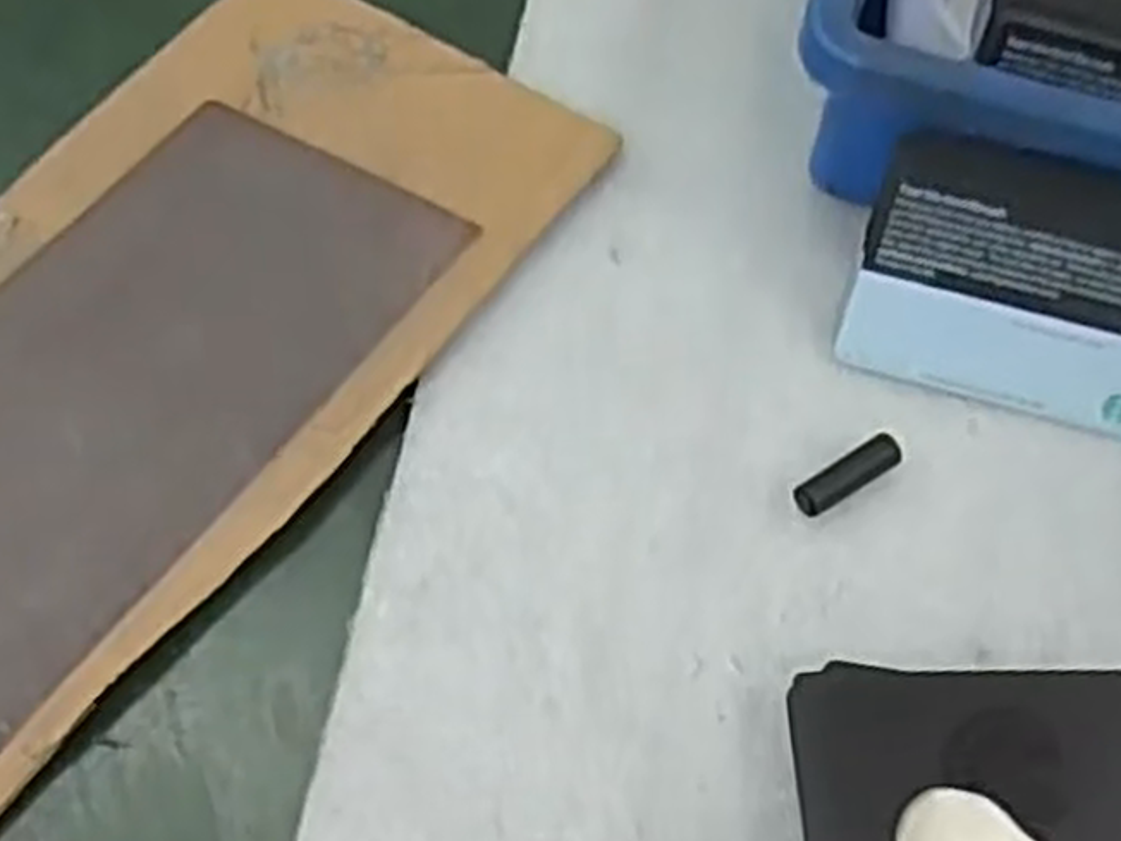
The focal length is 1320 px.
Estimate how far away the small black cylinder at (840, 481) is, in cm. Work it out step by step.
Opposite edges: (796, 509), (898, 442)
Actual size ≈ 3.3 cm
Apparent size = √((898 − 796)² + (509 − 442)²) = 122 px
Depth = focal length × actual size / apparent size = 1320 × 3.3 / 122 = 35.7 cm
